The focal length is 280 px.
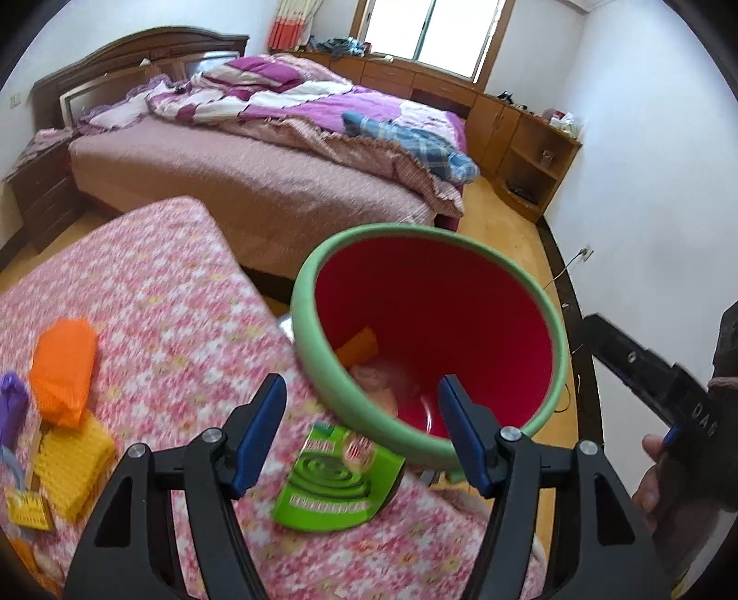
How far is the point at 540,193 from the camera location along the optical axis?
1925 mm

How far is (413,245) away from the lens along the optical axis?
30.9 cm

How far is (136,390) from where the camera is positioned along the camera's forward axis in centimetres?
14.1

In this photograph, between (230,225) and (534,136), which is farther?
(534,136)

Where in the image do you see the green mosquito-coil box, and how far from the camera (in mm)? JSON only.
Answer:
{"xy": [339, 480], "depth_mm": 126}

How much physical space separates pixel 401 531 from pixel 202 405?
0.143 meters

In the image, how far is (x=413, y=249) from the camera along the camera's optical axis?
0.311 metres

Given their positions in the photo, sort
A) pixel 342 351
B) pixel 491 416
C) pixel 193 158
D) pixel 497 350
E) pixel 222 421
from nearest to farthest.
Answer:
pixel 491 416, pixel 222 421, pixel 497 350, pixel 342 351, pixel 193 158

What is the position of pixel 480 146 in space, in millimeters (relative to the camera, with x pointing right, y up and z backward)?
(1074, 1482, -2189)

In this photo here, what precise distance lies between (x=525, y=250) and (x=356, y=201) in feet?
4.785

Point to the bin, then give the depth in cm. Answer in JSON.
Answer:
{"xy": [556, 342], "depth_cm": 21.9}

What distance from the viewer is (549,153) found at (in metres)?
1.704

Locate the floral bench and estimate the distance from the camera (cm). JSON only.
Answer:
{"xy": [152, 296], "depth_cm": 19.2}

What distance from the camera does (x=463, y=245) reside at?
0.994ft

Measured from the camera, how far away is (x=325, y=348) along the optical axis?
166 mm

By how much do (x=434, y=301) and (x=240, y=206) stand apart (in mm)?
544

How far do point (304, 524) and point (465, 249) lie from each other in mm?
298

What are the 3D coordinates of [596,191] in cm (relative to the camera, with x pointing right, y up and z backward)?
(135.6, 66.9, -115.3)

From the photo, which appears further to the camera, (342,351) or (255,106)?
(255,106)

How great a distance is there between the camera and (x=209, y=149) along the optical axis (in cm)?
65.7
